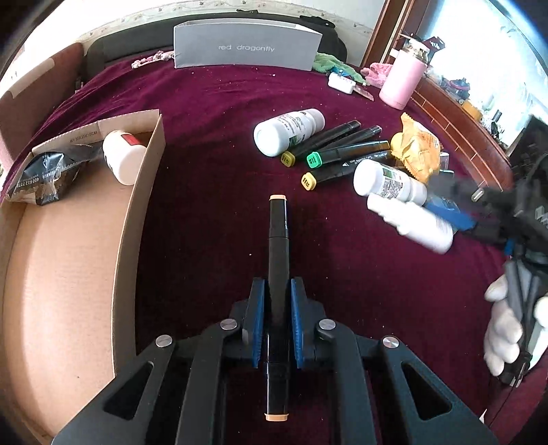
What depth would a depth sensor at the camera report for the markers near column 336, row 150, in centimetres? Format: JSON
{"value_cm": 17.8}
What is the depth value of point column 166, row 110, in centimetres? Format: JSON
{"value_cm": 20.5}
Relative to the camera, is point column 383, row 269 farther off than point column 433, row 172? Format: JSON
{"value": false}
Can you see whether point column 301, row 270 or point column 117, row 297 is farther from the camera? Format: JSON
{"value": "point column 301, row 270"}
